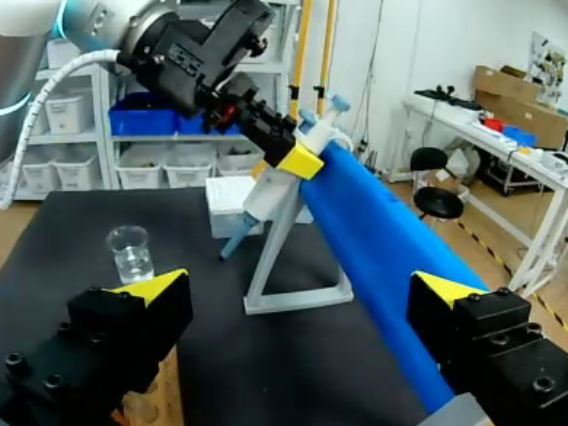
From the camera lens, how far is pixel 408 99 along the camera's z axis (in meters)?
2.132

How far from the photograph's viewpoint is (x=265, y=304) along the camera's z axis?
0.436m

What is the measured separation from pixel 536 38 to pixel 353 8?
2764 millimetres

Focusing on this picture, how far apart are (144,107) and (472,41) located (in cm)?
307.2

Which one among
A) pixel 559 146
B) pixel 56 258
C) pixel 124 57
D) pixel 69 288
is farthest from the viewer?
pixel 559 146

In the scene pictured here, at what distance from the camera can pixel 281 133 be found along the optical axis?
0.806 ft

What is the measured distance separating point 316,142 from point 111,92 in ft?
6.071

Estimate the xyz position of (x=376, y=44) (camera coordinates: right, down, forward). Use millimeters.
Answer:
(766, -1381, 2192)

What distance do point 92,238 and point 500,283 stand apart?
200.1 centimetres

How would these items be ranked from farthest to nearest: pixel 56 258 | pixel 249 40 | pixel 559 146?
pixel 559 146, pixel 56 258, pixel 249 40

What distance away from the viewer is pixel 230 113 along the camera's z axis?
22.6 cm

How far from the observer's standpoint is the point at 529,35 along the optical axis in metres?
2.405

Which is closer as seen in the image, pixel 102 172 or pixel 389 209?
pixel 389 209

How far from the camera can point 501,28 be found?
7.560 ft

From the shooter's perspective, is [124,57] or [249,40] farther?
[249,40]

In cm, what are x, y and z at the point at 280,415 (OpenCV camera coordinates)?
(-0.8, 23.6, 30.1)

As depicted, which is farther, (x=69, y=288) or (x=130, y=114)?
(x=130, y=114)

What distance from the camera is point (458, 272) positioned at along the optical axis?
13.7 cm

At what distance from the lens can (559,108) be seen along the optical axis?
3187 mm

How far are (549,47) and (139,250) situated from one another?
4.857 metres

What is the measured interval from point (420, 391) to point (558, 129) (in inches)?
138.47

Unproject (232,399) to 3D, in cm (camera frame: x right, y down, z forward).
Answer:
(-6.3, 22.3, 31.5)

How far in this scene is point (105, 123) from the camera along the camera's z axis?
1580mm
